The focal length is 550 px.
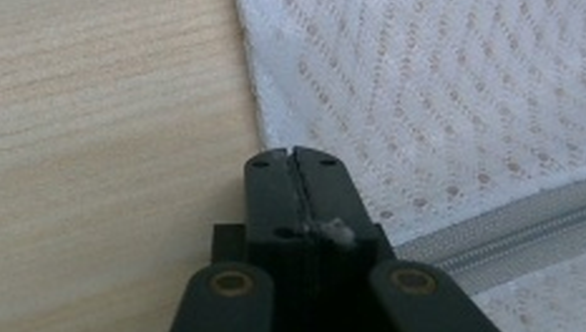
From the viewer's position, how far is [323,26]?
127mm

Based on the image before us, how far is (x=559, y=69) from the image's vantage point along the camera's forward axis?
0.485 ft

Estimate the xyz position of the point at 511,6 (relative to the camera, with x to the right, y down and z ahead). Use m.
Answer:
(0.056, -0.041, 0.145)

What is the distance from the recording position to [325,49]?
0.418 ft

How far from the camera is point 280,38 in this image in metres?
0.123

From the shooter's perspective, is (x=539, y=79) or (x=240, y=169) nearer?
(x=240, y=169)

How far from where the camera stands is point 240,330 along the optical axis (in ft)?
0.199

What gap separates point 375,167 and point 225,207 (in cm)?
3.6

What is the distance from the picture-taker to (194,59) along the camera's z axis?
0.386 ft

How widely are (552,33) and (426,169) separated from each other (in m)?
0.055

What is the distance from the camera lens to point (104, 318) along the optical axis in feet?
0.352

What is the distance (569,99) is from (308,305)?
0.106 meters

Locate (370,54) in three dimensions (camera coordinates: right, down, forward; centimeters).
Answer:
(1.8, -2.7, 13.1)

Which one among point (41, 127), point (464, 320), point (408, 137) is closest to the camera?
point (464, 320)

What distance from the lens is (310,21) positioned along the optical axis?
126mm

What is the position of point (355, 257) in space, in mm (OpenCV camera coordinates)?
(9, 13, 77)

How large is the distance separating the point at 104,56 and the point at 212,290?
0.066 meters

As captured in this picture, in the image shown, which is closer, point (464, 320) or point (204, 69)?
point (464, 320)

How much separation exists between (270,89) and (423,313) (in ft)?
0.229

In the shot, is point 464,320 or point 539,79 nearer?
point 464,320

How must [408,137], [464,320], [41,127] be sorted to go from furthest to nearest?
[408,137] → [41,127] → [464,320]

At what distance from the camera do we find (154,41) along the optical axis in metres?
0.115

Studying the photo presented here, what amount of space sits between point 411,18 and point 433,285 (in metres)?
0.084
